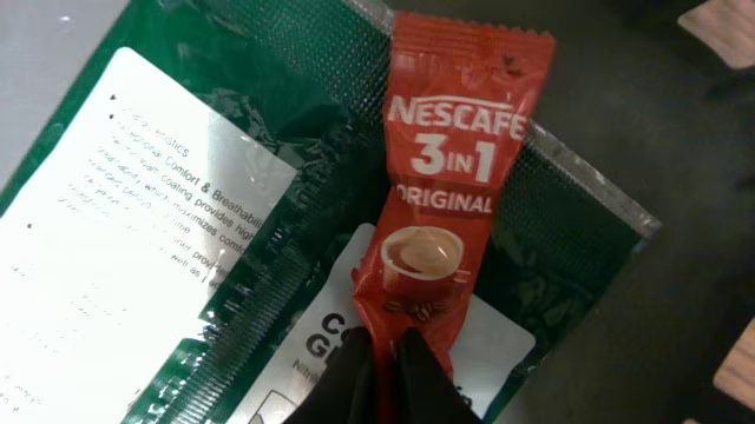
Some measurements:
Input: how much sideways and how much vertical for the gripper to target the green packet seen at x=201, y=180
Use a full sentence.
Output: The horizontal and vertical correction to target the green packet seen at x=201, y=180 is 4.4cm to the left and 3.8cm up.
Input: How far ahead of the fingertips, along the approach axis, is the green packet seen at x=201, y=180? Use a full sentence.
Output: The forward offset of the green packet seen at x=201, y=180 from the gripper's fingertips along the gripper's pointing direction is 1.8cm.
